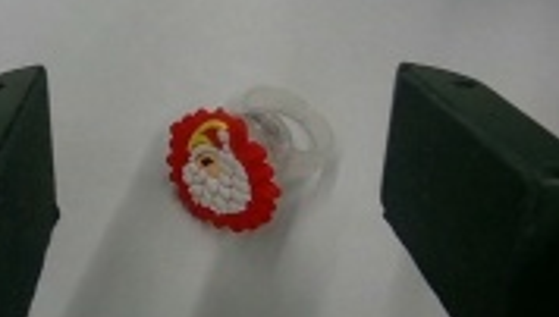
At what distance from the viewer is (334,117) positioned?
150 millimetres

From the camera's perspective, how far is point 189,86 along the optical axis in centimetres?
14.6

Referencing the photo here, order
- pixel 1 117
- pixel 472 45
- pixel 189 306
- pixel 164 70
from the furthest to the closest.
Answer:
pixel 472 45 > pixel 164 70 > pixel 189 306 > pixel 1 117

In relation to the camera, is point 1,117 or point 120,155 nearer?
point 1,117

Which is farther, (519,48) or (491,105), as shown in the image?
(519,48)

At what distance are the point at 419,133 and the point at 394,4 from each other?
0.081 metres

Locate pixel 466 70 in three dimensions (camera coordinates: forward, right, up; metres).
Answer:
(0.165, 0.042, 0.020)

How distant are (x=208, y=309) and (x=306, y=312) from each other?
0.059 ft

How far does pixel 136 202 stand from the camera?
0.426 feet

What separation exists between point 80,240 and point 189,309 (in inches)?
0.95

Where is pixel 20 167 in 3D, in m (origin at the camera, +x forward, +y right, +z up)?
(0.082, -0.033, -0.001)

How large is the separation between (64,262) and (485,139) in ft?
0.249

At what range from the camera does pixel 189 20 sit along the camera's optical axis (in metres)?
0.155

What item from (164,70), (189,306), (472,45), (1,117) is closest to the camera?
(1,117)

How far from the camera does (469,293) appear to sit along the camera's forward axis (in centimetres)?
8.7

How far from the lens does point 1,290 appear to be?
0.242 feet

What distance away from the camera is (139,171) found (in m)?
0.133

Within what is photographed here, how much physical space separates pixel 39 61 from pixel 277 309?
0.071 m

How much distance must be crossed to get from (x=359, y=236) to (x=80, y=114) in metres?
0.061

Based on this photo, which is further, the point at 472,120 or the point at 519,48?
the point at 519,48

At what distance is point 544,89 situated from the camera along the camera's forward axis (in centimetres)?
16.7

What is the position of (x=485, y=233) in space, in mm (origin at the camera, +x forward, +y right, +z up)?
(84, 23, -9)

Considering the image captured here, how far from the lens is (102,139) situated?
135 mm
